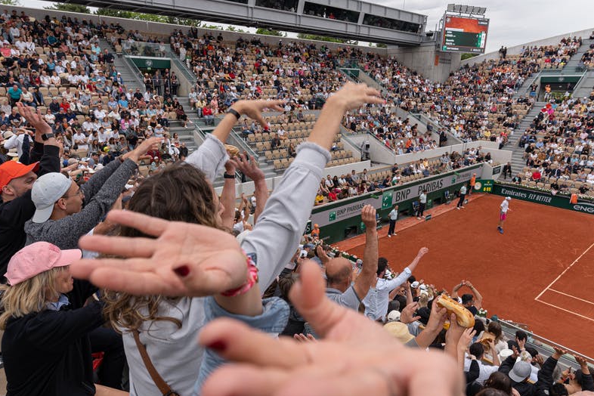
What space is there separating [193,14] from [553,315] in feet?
82.4

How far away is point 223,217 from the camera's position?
3478 mm

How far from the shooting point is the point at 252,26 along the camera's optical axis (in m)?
28.4

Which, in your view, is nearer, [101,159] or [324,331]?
[324,331]

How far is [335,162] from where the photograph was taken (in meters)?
21.2

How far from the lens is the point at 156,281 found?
106 centimetres

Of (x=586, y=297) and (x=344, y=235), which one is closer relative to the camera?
(x=586, y=297)

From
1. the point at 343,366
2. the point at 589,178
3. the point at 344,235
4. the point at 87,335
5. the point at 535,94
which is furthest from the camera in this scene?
the point at 535,94

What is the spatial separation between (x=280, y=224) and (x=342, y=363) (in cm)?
96

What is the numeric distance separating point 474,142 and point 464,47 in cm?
1247

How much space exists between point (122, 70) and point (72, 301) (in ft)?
68.2

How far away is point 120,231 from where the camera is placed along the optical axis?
1.85 m

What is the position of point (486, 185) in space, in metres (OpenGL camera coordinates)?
(12.68, 0.85, -24.37)

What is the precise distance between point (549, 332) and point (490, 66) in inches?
1370

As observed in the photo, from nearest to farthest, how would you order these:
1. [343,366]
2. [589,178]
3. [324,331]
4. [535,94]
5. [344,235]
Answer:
[343,366]
[324,331]
[344,235]
[589,178]
[535,94]

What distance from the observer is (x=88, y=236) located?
1122 millimetres

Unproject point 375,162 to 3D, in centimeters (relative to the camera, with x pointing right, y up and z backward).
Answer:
(510, 234, -2396)

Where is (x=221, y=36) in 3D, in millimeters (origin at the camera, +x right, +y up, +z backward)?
(-5505, 11825, -27399)

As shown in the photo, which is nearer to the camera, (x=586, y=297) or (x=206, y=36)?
(x=586, y=297)

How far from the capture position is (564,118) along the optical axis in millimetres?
27751

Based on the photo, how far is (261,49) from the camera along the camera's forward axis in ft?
93.4

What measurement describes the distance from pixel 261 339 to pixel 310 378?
13cm

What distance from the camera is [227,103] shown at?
2144 centimetres
